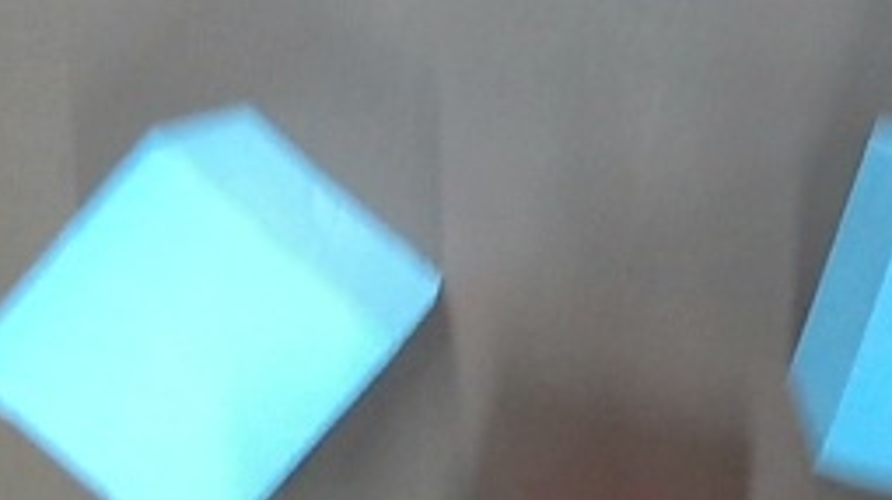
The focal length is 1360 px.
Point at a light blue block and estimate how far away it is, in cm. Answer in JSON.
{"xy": [218, 302], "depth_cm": 25.3}
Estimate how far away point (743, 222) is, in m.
0.31
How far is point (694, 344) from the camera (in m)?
0.31
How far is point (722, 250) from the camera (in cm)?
30.9
